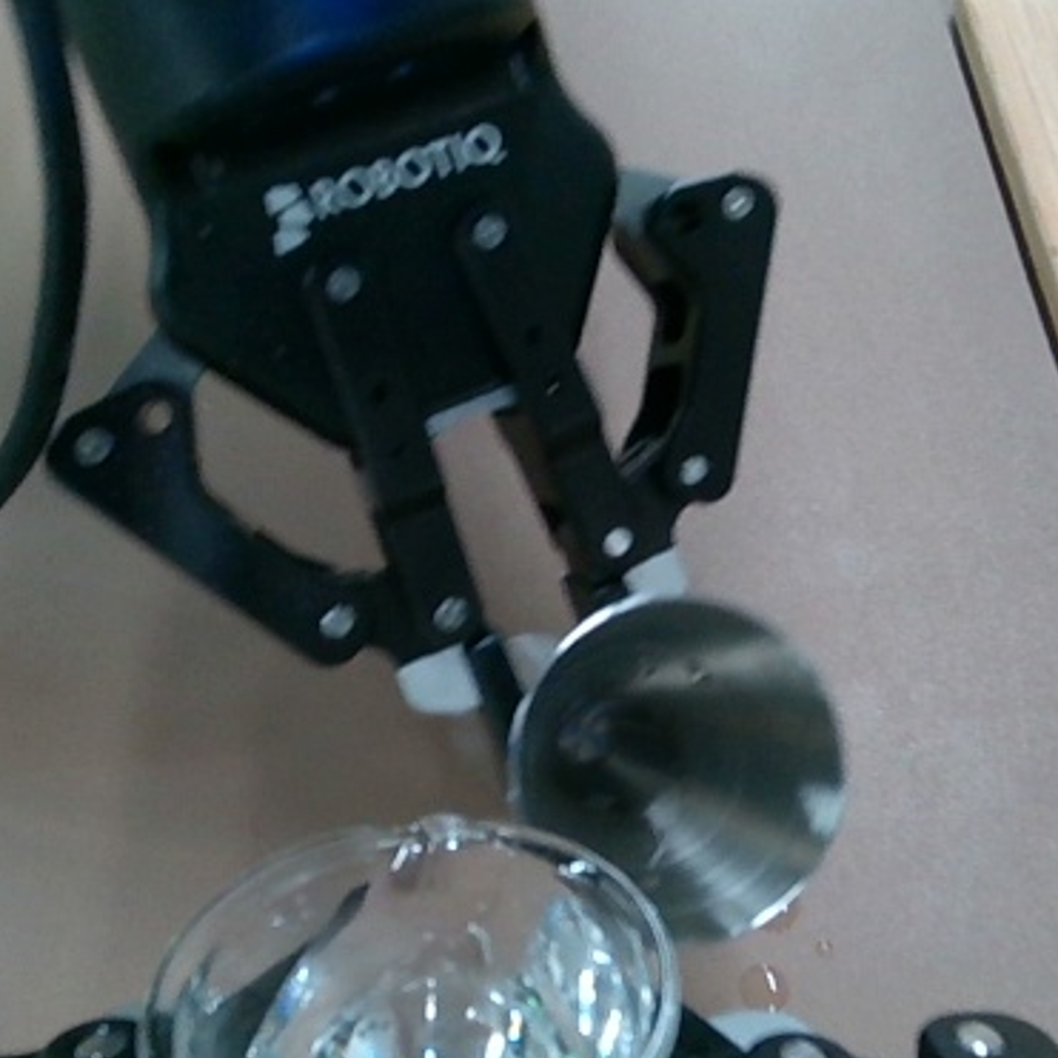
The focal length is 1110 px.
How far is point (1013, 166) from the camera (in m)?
0.338
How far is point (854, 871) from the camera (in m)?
0.272
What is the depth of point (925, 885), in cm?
26.6
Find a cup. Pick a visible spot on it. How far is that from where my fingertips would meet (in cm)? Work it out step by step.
Where the fingertips would meet: at (470, 948), depth: about 16.4 cm
Cup: at (412, 1025), depth: about 11.5 cm
Ahead = object depth - fingertip depth = 11.5 - 16.4 = -4.9 cm
Right of the fingertips: about -0.3 cm
Down from the fingertips: about -1.0 cm
Straight-line distance = sqrt(ahead^2 + right^2 + down^2) = sqrt((-4.9)^2 + (-0.3)^2 + (-1.0)^2) = 5.0 cm
